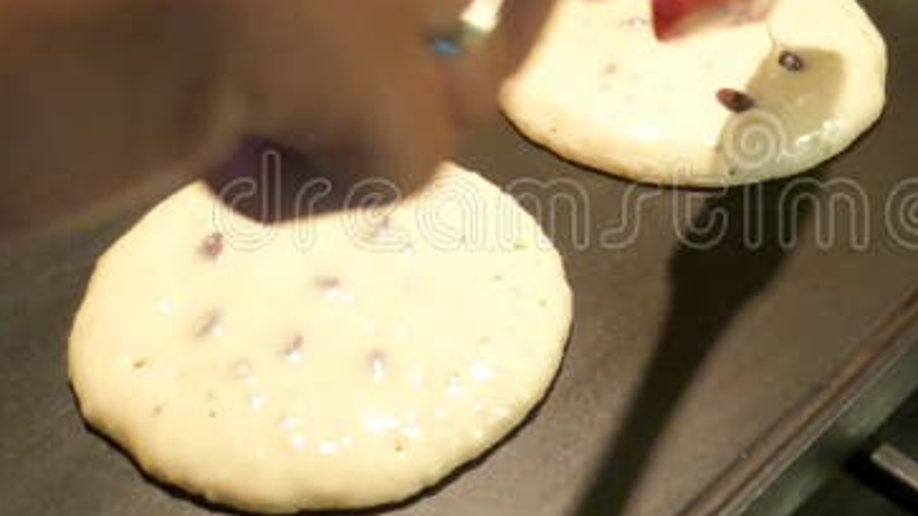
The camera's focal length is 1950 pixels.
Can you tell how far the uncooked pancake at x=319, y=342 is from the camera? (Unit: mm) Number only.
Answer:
429
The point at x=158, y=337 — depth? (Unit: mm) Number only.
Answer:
427
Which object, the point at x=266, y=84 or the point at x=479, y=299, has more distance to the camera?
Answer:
point at x=479, y=299
